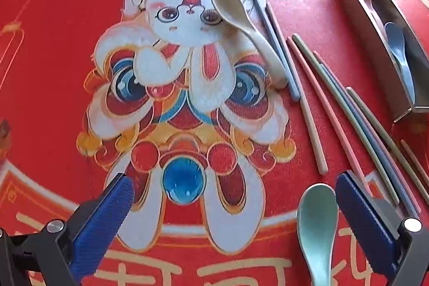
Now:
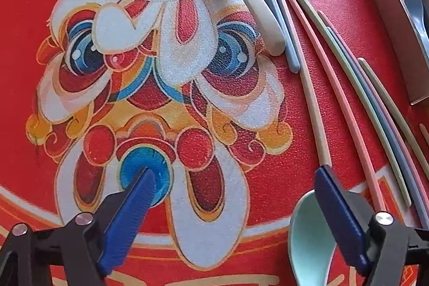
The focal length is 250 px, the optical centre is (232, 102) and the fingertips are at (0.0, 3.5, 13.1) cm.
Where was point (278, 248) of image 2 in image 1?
[289, 236]
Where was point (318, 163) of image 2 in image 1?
[317, 169]
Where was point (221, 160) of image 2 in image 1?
[242, 167]
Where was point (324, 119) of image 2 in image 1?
[320, 135]
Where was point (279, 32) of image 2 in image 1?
[283, 70]
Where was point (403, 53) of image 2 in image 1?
[385, 80]
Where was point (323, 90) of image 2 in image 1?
[319, 114]
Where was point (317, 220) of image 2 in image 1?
[318, 210]
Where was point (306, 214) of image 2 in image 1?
[309, 208]
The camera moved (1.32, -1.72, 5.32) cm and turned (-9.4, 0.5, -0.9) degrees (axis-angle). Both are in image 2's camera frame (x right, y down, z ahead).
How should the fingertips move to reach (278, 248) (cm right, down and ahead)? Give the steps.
Same point in image 1: (289, 236)
Lens distortion: large, but it has little effect on this depth
With the camera's turn undone = (289, 236) rotated by (9.4, -0.5, 0.9) degrees = (281, 188)
Parallax in y = 188 - 248 = -60 px
Pixels from centre = 188 - 102 = 86 px
Depth = (focal length * move down - pixels from centre * move ahead) / parallax = (250 * (-1.72) - 86 * 5.32) / (-60) = (-430 - 457.52) / (-60) = -887.52 / (-60) = 14.8 cm
Right of the camera ~ 3.1 cm
Down from the camera ~ 10.1 cm
From the fingertips = (right, down, depth) - fingertips = (3.1, 10.1, 14.8) - (0.0, 3.5, 13.1) = (3.1, 6.6, 1.7) cm
Would closing now pinch that exact spot? no
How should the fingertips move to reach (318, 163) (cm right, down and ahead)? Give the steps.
Same point in image 1: (317, 169)
Lens distortion: small
With the camera's turn undone = (317, 169) rotated by (9.4, -0.5, 0.9) degrees = (311, 128)
Parallax in y = 128 - 163 = -35 px
Pixels from centre = 128 - 102 = 26 px
Depth = (focal length * move down - pixels from centre * move ahead) / parallax = (250 * (-1.72) - 26 * 5.32) / (-35) = (-430 - 138.32) / (-35) = -568.32 / (-35) = 16.2 cm
Right of the camera ~ 5.9 cm
Down from the camera ~ 4.2 cm
From the fingertips = (right, down, depth) - fingertips = (5.9, 4.2, 16.2) - (0.0, 3.5, 13.1) = (5.9, 0.7, 3.1) cm
Would closing now pinch that exact spot? no
